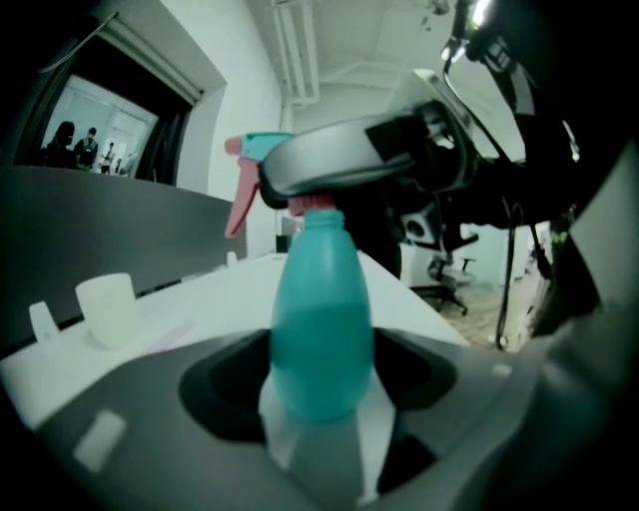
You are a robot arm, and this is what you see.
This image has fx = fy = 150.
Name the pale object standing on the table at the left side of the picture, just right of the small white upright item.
A pale cup
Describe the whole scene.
A teal spray bottle with a pink trigger stands in front of the camera, with a black and grey mechanical device around its top. Behind it is a white table with a pale cup on the left, in a white-walled room with pipes along the ceiling. People are visible through an opening or window at the upper left, and an office chair stands in the background on the right.
Work out how far pixel [204, 206] is from the camera's viewpoint. Answer in mm.
372 millimeters
camera-to-pixel [211, 229] minus camera-to-teal spray bottle near [321, 319]? Answer in mm.
346 millimeters
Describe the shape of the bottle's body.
It is rounded and tapers from a wide lower part to a narrow neck.
